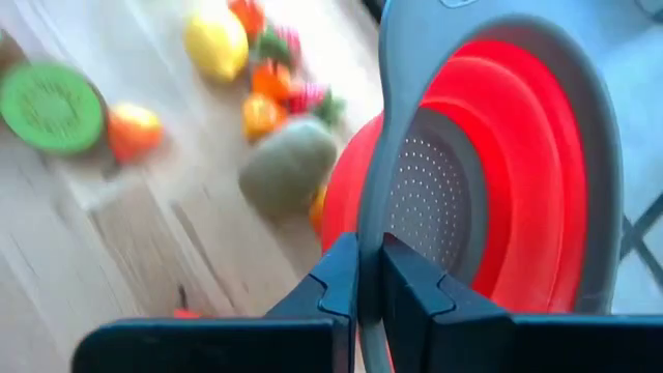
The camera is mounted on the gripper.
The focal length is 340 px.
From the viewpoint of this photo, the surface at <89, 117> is 0.193 metres away.
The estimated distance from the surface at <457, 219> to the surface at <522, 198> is 0.043 metres.
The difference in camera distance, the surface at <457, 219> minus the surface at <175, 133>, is -0.049 metres.
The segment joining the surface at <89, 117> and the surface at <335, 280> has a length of 0.198 metres.
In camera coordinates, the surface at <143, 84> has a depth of 0.237 metres.
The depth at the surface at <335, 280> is 0.071 metres.
